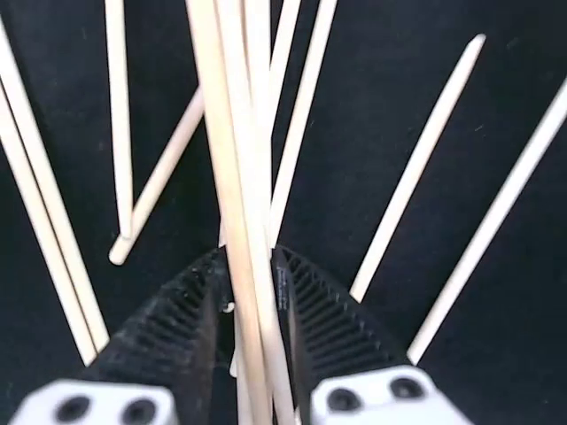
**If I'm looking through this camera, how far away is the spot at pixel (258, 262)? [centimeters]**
Roughly 12.9 centimeters.

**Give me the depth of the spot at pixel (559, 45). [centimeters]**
15.9 centimeters, roughly.

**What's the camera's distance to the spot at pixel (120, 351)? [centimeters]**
Looks like 8.9 centimeters.

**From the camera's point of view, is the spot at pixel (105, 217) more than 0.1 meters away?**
yes

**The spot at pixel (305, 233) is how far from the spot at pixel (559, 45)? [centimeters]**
The distance is about 12.6 centimeters.

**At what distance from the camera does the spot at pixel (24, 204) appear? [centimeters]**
It's roughly 15.0 centimeters from the lens.

